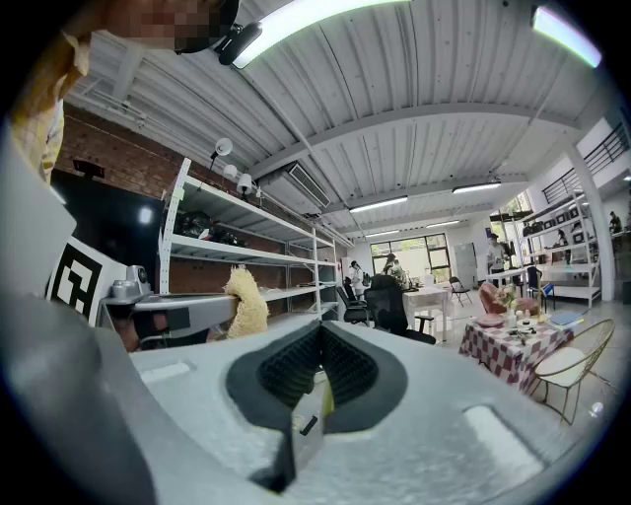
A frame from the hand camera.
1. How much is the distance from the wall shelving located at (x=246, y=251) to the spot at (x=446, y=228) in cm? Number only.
664
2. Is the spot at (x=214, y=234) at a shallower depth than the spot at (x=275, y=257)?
yep
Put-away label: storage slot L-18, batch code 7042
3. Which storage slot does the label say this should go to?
L-18
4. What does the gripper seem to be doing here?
It seems to be holding or reaching for a thin, pale, flat object between its dark jaws.
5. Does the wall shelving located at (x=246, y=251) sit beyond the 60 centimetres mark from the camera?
yep
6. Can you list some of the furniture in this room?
Metal shelves, black office chair, gold-framed chair, table with a checkered cloth
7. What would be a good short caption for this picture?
Fisheye gripper view of a bright workshop
